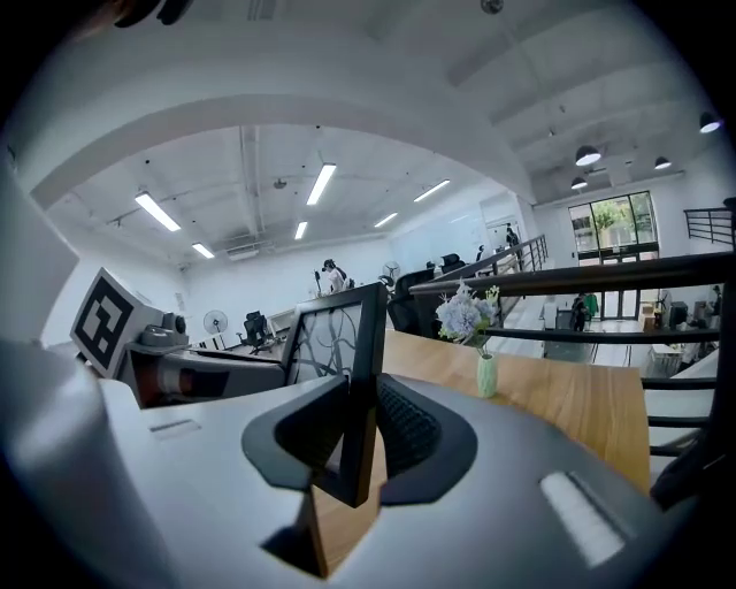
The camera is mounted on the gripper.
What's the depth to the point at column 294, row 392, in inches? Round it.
About 3 inches.
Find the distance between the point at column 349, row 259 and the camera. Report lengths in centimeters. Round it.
About 617 centimeters.
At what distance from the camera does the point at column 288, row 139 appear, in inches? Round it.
About 82 inches.
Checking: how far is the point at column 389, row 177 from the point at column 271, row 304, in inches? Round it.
About 205 inches.
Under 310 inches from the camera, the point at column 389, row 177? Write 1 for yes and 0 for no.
1
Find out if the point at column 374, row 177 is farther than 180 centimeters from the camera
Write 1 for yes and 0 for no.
1
